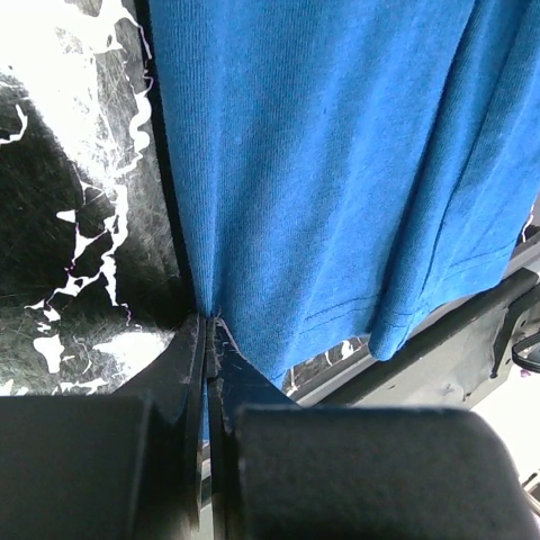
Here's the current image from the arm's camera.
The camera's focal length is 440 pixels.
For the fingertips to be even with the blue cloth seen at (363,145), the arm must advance 4.7 centimeters.
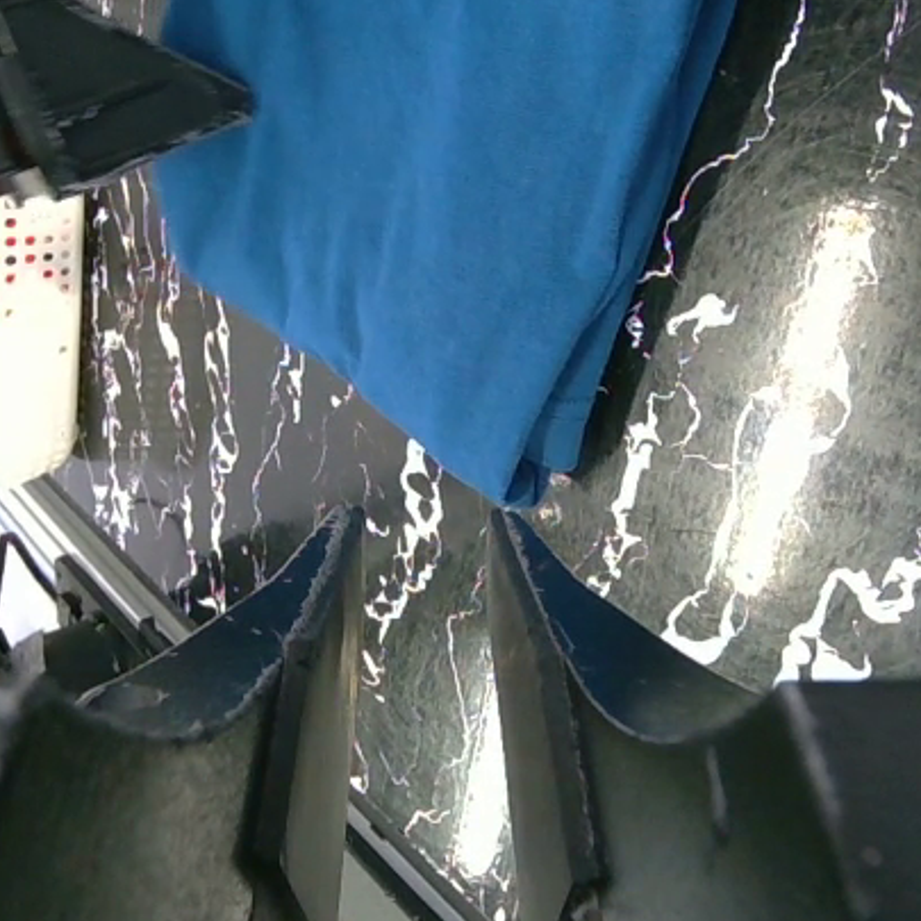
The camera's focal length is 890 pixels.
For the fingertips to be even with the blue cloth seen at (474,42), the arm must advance 17.9 centimeters.
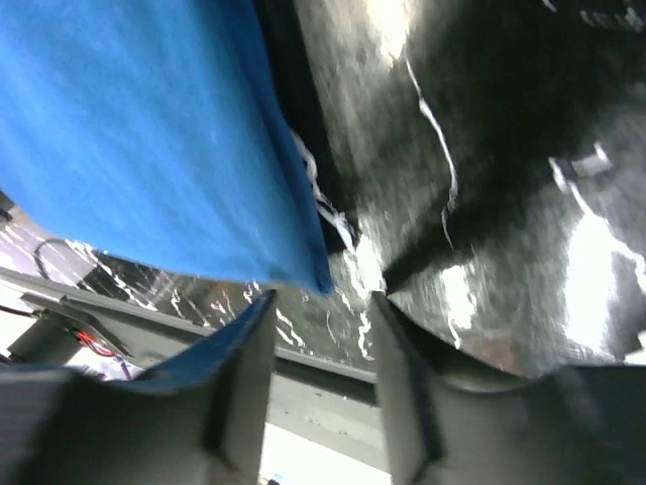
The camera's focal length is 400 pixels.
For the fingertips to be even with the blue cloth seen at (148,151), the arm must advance 1.7 centimeters.
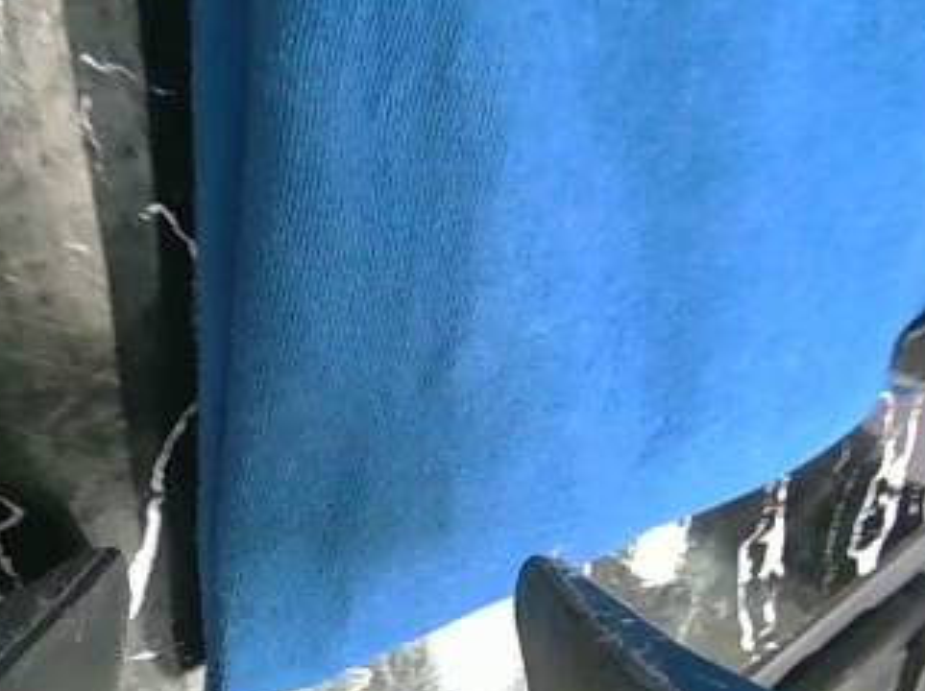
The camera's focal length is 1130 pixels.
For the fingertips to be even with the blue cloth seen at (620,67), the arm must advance 7.0 centimeters.
